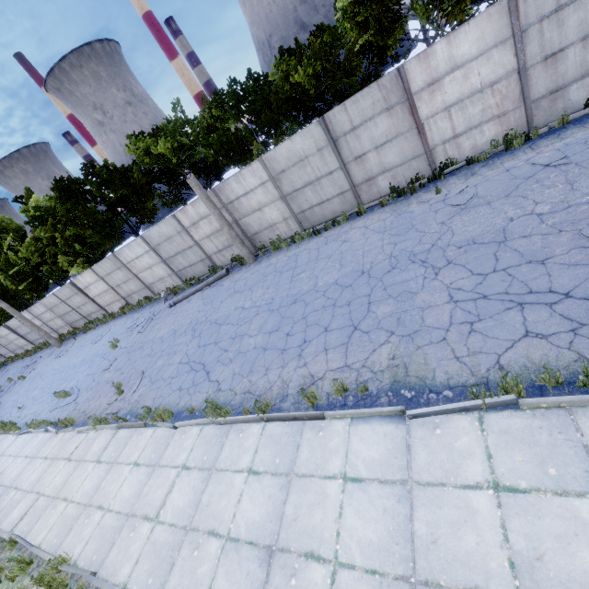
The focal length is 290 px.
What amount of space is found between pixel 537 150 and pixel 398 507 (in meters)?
10.1

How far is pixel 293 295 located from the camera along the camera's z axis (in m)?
9.83

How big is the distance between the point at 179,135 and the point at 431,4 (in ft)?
46.3

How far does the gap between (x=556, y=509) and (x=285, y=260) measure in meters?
10.5

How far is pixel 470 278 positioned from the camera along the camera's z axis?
6238mm

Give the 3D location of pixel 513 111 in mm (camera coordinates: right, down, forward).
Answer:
(6865, -5738, 9250)

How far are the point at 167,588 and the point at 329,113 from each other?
13.2 meters

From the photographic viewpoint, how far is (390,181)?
453 inches

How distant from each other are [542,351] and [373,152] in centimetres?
909

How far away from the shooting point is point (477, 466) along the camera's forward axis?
3.80 metres

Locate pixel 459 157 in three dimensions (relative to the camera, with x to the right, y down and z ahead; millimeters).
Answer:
(5828, -4822, 10391)

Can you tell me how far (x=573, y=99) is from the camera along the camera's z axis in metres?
8.71

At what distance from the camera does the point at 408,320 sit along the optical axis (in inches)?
248

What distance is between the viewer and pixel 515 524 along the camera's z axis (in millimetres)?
3227

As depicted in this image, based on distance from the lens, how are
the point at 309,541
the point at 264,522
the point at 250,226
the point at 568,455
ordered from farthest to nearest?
the point at 250,226
the point at 264,522
the point at 309,541
the point at 568,455

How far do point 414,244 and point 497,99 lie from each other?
557cm

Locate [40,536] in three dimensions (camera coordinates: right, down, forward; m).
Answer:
(-6.44, 6.14, 7.48)

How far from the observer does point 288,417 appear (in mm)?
5922

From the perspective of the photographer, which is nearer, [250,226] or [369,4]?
[369,4]

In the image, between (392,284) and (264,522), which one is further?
(392,284)

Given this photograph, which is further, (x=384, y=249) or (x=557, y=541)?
(x=384, y=249)

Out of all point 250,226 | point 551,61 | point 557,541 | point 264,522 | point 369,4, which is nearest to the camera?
point 557,541

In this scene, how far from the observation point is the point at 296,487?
4863 millimetres
